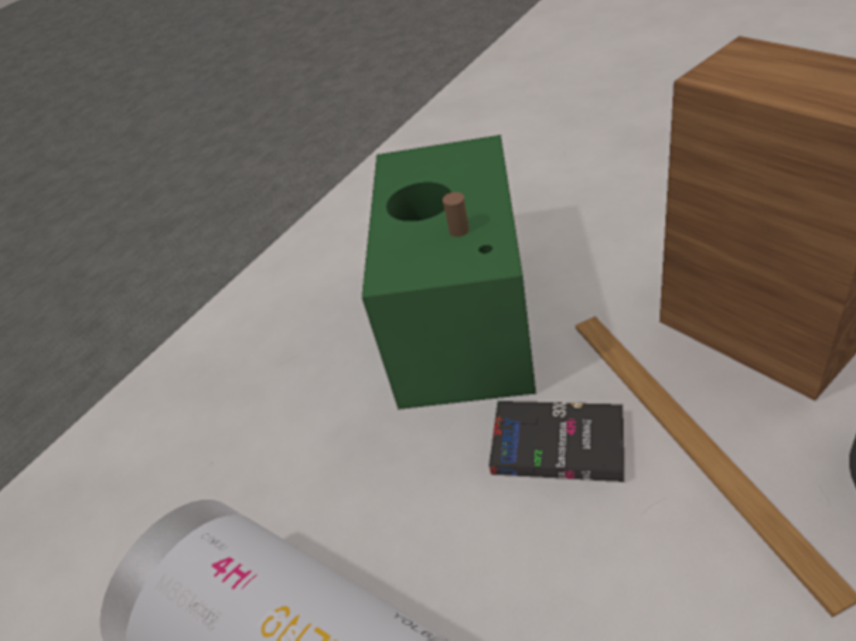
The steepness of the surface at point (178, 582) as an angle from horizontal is 7°.
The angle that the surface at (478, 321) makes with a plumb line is 0°.
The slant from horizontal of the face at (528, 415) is 0°.
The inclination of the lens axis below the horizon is 43°.
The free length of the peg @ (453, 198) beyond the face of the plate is 0.7 inches.
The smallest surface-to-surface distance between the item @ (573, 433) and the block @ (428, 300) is 0.3 inches.
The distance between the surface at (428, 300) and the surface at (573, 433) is 3.5 inches.
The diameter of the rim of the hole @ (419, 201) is 1.3 inches.
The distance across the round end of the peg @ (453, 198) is 0.4 inches.
